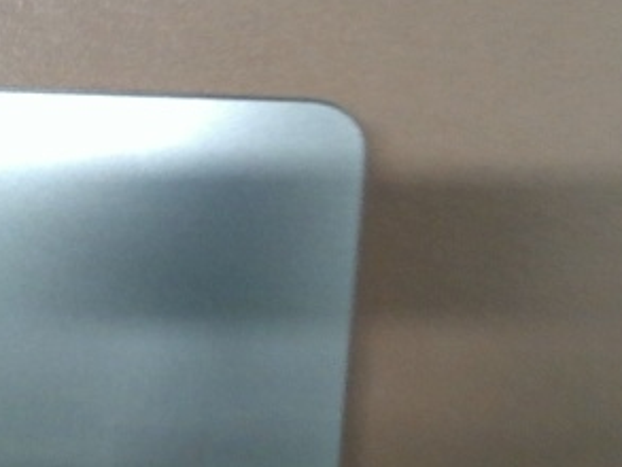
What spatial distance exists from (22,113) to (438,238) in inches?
3.51

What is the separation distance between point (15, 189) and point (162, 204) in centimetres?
2.9

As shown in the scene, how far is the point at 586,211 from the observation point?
18.2 centimetres

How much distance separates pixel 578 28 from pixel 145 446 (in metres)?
0.12

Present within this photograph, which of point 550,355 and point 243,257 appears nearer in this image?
point 243,257

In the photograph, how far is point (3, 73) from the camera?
16.2cm

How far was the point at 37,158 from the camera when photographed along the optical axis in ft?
0.52

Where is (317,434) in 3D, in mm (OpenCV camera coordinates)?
(1, 42, 173)

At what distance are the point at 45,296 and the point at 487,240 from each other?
3.65 inches

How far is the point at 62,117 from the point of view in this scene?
0.518 ft

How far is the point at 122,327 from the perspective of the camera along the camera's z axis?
0.540 ft

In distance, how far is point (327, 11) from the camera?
169 mm

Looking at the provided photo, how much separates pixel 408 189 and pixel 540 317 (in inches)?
1.59

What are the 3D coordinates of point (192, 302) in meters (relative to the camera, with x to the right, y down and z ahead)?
(-0.024, 0.014, 0.166)

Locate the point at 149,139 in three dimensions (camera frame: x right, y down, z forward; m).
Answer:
(-0.032, -0.019, 0.160)

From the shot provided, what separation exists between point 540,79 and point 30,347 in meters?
0.12

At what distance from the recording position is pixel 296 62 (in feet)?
0.56

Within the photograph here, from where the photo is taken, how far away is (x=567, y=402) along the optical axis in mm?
188

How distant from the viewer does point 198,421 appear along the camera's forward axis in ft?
0.56
